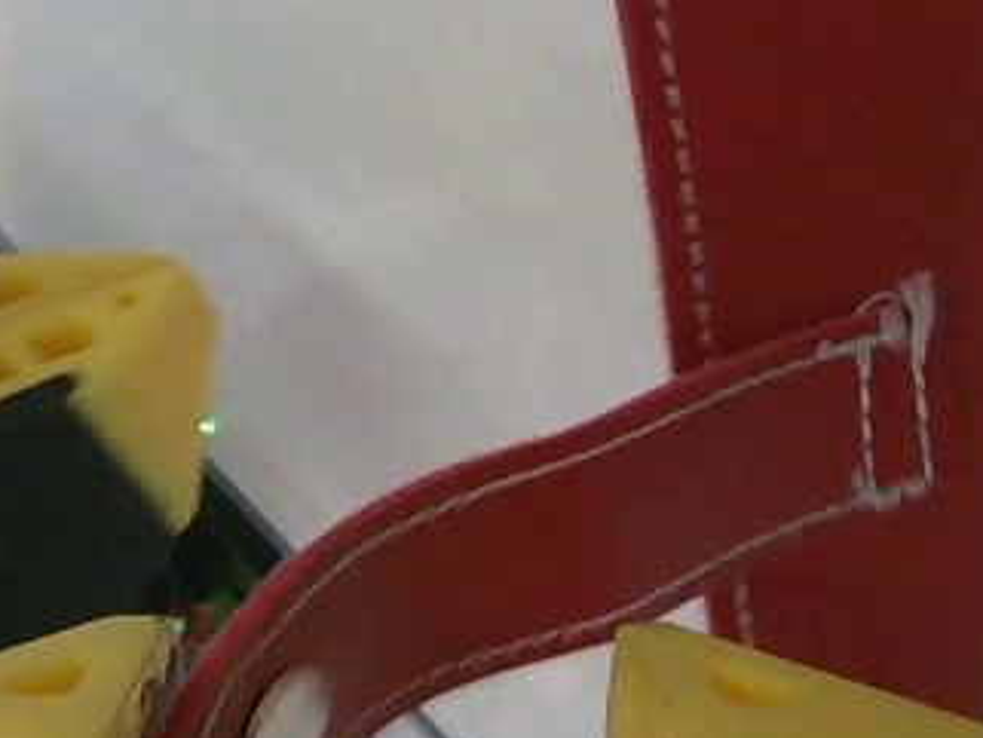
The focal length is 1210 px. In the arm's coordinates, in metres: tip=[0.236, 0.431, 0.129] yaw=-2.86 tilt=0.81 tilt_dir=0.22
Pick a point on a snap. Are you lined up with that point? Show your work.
Snap: pixel (280, 736)
Going straight down, the gripper lands at: (712, 455)
Error right in the picture ~ -0.006 m
Error up in the picture ~ -0.006 m
Picture right, in the arm's axes = (cos(yaw), sin(yaw)) = (cos(-2.86), sin(-2.86)) = (-0.961, -0.278)
Picture up, in the arm's axes = (-sin(yaw), cos(yaw)) = (0.278, -0.961)
Move = error right * picture right + error up * picture up = -0.006 * (-0.961, -0.278) + (-0.006) * (0.278, -0.961) = (0.004, 0.007) m
Goal = tip + move = (0.236, 0.431) + (0.004, 0.007) = (0.240, 0.438) m
Length of the move = sqrt(0.004**2 + 0.007**2) = 0.008 m
Lined up (within 0.02 m)? 0.008 < 0.02, so yes
